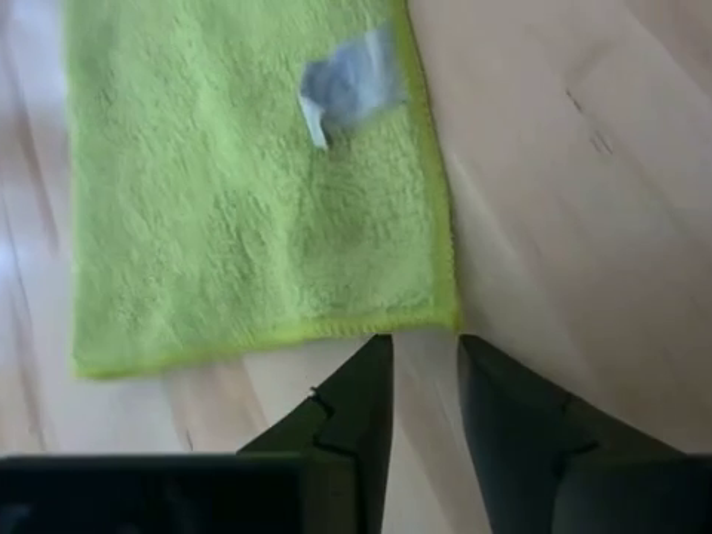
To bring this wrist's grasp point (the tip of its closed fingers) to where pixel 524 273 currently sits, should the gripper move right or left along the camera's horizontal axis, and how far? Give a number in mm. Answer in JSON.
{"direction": "right", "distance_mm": 22}

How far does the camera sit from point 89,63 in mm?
220

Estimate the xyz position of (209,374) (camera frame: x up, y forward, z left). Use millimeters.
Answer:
(-37, 168, 50)

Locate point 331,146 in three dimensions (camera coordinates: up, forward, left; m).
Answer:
(0.035, 0.141, 0.007)

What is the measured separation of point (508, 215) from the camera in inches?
4.30

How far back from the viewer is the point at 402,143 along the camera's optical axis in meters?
0.13

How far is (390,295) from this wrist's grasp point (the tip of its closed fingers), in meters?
0.02

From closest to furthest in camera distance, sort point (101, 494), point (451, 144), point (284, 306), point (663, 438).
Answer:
point (101, 494)
point (663, 438)
point (451, 144)
point (284, 306)

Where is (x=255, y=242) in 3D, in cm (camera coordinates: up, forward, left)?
(0.8, 15.7, 3.2)

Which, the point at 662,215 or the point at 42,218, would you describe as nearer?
the point at 662,215

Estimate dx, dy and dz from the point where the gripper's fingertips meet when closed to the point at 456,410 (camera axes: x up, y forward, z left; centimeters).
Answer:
(-1.5, 0.7, -0.8)

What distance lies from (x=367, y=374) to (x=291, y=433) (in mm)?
23

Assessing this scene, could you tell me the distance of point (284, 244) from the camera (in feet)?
0.49

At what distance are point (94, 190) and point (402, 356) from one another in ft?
0.54

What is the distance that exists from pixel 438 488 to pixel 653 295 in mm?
67

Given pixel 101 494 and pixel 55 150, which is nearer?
pixel 101 494

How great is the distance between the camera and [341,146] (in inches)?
5.46

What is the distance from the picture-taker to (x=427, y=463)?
4.67 inches

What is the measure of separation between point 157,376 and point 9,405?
0.14m

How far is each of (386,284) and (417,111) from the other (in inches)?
1.79

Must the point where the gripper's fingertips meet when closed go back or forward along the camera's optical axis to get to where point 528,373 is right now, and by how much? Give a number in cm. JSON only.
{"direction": "back", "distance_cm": 2.7}

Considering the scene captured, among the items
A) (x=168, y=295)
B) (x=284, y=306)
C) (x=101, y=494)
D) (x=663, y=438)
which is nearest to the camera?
(x=101, y=494)

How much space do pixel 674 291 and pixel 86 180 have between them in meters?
0.23

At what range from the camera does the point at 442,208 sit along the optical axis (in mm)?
119

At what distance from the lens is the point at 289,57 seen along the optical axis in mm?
151

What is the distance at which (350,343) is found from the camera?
135 mm

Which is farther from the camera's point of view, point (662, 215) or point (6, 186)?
point (6, 186)
